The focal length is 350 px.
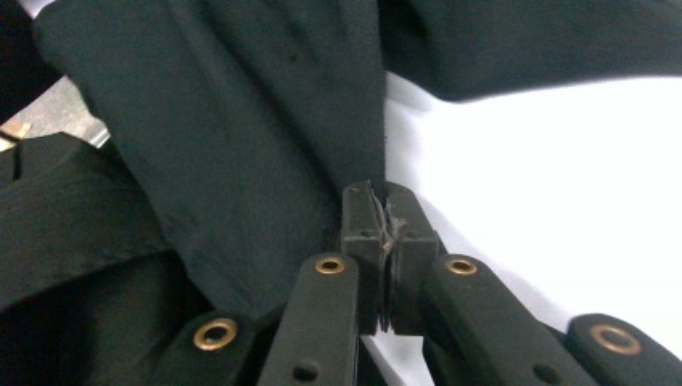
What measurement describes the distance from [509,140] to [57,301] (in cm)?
21.3

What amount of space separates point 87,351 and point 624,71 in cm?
24.7

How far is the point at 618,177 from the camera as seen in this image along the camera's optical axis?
121 millimetres

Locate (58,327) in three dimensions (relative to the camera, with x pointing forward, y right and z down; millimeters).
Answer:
(164, -133, 64)

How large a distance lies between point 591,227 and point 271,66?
154mm

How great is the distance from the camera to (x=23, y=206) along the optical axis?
181 mm

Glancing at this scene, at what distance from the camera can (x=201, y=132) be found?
18.6 centimetres

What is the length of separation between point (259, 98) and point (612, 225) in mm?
153

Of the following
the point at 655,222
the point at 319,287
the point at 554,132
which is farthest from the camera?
the point at 554,132

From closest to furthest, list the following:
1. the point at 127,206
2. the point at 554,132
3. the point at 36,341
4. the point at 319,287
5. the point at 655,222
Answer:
the point at 319,287
the point at 655,222
the point at 554,132
the point at 36,341
the point at 127,206

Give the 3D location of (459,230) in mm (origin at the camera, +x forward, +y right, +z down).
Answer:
(128, 43, 14)

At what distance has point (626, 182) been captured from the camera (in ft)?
0.394

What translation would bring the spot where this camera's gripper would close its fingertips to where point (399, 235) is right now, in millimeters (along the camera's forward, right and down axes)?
(-32, 5, 3)

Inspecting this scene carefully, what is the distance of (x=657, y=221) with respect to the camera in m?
0.113

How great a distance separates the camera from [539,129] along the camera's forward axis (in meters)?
0.136

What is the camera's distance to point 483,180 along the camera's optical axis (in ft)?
0.443

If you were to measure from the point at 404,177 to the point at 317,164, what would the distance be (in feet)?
0.143

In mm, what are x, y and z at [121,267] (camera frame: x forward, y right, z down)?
(172, -108, 37)

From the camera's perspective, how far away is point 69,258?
0.512 feet

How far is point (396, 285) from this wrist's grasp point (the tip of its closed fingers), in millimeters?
34

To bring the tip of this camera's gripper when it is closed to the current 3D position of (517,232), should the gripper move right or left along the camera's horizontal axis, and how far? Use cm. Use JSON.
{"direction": "right", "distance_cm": 5.4}

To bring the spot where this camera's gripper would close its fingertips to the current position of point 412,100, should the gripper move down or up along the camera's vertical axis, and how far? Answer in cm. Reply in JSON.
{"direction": "up", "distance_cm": 4.8}

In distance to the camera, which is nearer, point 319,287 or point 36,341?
point 319,287

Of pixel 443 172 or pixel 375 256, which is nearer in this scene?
pixel 375 256

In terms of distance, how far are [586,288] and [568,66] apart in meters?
0.077

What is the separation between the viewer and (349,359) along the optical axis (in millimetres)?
50
